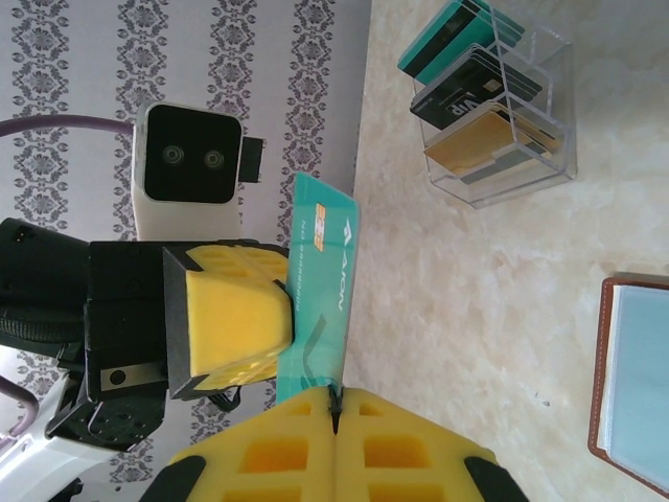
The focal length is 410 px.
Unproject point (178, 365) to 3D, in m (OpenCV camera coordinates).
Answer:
(-0.054, 0.038, 0.142)

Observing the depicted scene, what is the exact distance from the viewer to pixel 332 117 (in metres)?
0.732

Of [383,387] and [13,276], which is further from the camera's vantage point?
[383,387]

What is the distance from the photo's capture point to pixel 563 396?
0.264 metres

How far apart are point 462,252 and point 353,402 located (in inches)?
12.48

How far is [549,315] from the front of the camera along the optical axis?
0.914 ft

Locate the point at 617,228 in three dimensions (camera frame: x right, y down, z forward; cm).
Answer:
(16.3, -1.6, 23.4)

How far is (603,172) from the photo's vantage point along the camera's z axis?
24.4cm

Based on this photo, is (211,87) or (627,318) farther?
(211,87)

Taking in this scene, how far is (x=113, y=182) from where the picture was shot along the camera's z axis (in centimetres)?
64.5

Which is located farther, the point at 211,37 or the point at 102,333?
the point at 211,37

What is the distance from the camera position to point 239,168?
0.661 feet

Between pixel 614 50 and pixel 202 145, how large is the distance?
243mm

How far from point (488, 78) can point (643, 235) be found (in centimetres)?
13.5

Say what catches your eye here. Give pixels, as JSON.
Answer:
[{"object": "clear box", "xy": [528, 157]}]

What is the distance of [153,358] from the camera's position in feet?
0.590

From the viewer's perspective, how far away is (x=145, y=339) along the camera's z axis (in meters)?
0.177

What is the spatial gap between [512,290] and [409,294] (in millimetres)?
166
